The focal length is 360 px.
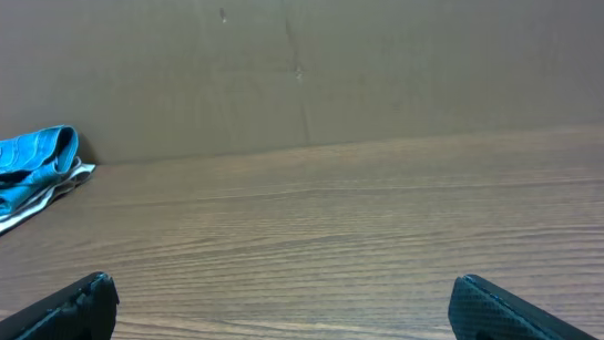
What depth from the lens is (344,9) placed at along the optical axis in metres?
0.526

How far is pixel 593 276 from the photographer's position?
0.310 meters

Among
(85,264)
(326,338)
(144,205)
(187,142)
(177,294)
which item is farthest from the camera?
(187,142)

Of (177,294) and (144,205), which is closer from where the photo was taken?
(177,294)

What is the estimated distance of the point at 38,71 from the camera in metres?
0.651

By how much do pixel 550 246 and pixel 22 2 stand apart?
840 mm

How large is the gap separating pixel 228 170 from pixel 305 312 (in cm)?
34.2

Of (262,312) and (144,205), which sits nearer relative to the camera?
(262,312)

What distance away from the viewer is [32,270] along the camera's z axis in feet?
1.441

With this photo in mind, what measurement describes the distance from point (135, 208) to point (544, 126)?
0.639 meters

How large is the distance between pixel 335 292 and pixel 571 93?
474 millimetres

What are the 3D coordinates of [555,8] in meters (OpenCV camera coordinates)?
(0.340, -0.218, 0.492)

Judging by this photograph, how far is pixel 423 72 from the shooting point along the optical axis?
55.5 cm

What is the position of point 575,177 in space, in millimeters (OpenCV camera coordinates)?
(319, 9, 435)

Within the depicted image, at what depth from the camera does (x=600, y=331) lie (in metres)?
0.269

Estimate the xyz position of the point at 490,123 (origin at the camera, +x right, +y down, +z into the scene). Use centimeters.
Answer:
(29.6, -7.4, 57.8)

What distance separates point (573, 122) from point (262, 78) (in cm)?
48.5

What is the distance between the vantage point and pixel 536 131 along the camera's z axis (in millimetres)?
556

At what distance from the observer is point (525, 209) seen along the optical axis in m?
0.398

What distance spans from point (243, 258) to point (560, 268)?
29.8 cm

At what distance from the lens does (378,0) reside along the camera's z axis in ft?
1.689

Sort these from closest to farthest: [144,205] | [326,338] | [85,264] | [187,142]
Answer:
[326,338]
[85,264]
[144,205]
[187,142]

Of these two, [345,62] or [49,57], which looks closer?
[345,62]
